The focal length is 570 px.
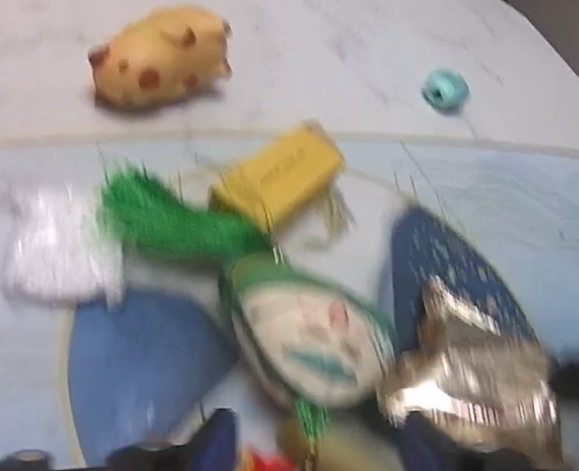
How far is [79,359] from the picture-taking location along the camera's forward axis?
20.3 cm

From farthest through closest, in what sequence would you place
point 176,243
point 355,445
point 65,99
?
point 65,99, point 176,243, point 355,445

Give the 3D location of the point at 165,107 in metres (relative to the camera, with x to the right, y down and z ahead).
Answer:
(-0.069, -0.071, 0.303)

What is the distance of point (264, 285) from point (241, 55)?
0.659 ft

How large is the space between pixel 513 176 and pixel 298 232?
0.191 metres

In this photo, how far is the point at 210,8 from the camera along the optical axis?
0.379 meters

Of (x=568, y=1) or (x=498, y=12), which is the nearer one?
(x=498, y=12)

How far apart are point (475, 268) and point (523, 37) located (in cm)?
38.6

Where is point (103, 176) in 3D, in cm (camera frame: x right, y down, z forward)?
(-8.9, -2.9, 26.0)

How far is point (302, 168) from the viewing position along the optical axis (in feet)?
0.857

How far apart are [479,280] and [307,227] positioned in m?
0.103

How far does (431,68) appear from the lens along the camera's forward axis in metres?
0.435

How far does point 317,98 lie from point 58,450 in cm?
25.7

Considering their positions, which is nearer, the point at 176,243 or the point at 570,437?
the point at 176,243

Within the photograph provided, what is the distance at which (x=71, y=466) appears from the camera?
177mm

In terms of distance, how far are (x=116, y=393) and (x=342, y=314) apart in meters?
0.090

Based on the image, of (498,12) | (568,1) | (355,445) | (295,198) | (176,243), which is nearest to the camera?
(355,445)

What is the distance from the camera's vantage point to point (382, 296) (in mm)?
272

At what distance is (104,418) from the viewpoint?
19.3cm

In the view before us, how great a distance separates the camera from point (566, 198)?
0.394m

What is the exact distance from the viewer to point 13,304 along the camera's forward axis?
0.207 m

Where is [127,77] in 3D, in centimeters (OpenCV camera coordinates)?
(-8.0, -7.9, 26.5)

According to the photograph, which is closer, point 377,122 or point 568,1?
point 377,122
